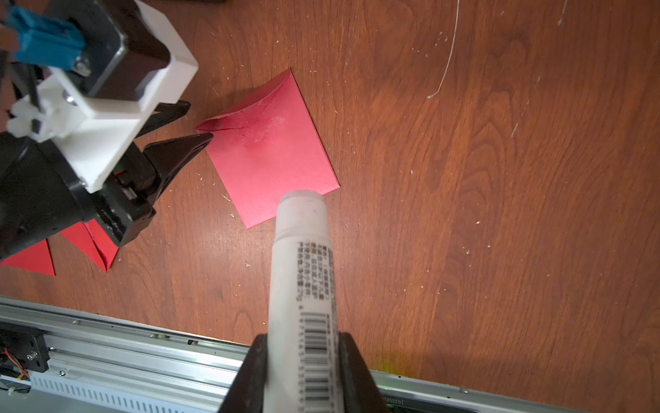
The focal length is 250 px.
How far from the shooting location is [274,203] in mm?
248

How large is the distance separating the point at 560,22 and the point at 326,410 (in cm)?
26.4

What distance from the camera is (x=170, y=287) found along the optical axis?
293 millimetres

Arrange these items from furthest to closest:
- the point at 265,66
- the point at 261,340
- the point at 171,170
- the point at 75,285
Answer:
the point at 75,285 → the point at 265,66 → the point at 171,170 → the point at 261,340

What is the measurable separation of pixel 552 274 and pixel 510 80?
157 millimetres

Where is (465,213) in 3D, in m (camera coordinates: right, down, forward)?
(0.115, 0.006, 0.231)

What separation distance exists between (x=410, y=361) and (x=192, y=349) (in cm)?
26.6

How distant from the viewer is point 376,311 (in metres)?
0.266

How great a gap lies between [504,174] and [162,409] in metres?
0.500

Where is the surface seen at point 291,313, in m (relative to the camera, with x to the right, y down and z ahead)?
(-0.012, 0.030, 0.076)

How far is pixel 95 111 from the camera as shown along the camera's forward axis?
101 millimetres

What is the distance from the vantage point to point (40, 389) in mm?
377

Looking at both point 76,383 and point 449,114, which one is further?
point 76,383

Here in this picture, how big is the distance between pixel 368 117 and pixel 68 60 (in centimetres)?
18.7

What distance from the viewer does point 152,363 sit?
1.079 ft

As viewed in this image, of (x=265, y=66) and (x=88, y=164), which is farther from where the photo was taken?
(x=265, y=66)

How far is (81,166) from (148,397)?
376 mm

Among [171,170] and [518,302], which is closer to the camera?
[171,170]

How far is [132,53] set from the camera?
9.9 centimetres

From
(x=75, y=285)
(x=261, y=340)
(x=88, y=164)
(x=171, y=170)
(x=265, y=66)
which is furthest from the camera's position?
(x=75, y=285)

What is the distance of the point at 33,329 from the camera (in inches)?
13.35

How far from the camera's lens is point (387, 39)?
20.3 centimetres

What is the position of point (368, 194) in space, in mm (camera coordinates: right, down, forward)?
(34, -11, 236)
